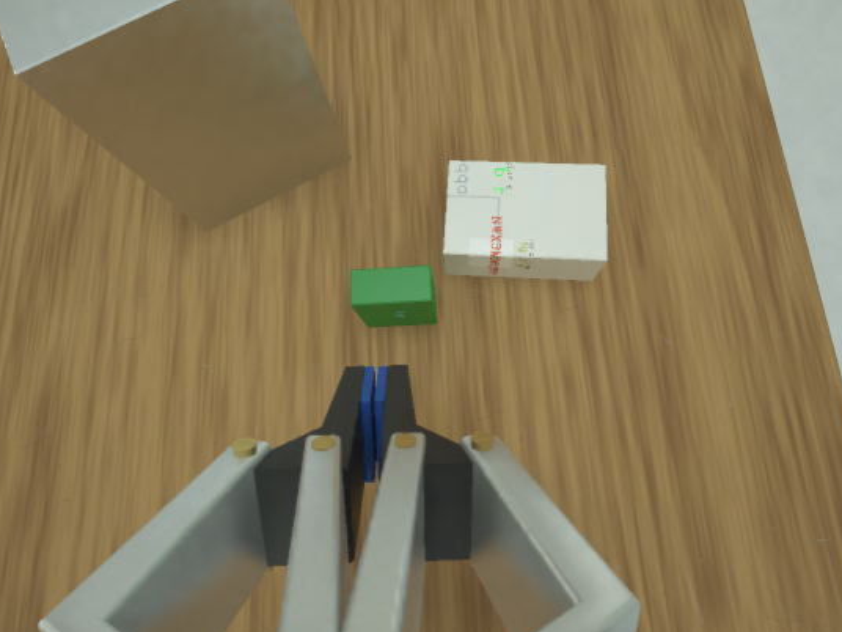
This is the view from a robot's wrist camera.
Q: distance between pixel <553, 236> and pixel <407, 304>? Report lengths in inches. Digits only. 3.4
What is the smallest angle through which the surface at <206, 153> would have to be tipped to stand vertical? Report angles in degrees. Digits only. 0
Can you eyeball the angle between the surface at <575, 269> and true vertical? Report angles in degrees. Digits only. 0
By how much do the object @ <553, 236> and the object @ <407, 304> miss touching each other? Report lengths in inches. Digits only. 0.5
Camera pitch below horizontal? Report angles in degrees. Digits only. 76
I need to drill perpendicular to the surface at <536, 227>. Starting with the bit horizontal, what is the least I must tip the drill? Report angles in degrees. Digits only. 90
